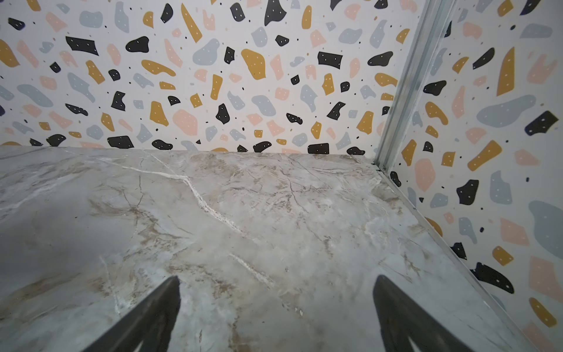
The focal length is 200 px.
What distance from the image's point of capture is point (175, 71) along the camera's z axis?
41.4cm

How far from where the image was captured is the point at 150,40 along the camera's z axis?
38.6cm

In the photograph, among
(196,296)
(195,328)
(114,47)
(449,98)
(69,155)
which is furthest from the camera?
(69,155)

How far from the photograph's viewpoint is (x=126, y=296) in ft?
0.680

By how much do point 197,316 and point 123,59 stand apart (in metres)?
0.468

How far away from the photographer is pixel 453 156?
13.66 inches

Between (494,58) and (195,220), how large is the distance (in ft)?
1.619

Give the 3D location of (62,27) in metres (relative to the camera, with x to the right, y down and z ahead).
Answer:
(-0.406, -0.260, 0.370)

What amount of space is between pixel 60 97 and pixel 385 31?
696 millimetres

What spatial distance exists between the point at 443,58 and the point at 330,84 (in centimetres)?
20.5

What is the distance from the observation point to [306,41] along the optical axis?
400 mm

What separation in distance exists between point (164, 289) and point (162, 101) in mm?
459

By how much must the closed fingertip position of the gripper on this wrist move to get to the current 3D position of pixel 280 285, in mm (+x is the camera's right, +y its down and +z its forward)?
(4, 69, 132)

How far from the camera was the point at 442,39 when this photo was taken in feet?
1.214

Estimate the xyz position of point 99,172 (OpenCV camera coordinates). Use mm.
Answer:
(-348, -4, 383)

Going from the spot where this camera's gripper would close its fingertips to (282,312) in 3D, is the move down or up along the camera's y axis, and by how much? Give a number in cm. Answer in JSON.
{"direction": "down", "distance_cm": 8.3}

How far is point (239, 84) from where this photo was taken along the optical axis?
1.417 ft

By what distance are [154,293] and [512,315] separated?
380mm

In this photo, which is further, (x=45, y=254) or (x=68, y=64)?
(x=68, y=64)

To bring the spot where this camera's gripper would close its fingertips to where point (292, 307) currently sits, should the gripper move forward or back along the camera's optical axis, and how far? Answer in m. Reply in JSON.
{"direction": "forward", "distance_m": 0.115}

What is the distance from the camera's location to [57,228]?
0.271 meters

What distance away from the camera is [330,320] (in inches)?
7.91

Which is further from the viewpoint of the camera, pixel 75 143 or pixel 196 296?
pixel 75 143

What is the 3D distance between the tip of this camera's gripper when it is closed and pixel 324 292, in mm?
158

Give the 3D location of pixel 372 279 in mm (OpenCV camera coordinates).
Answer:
(114, 119, 240)

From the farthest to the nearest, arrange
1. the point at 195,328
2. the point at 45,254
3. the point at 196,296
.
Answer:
1. the point at 45,254
2. the point at 196,296
3. the point at 195,328
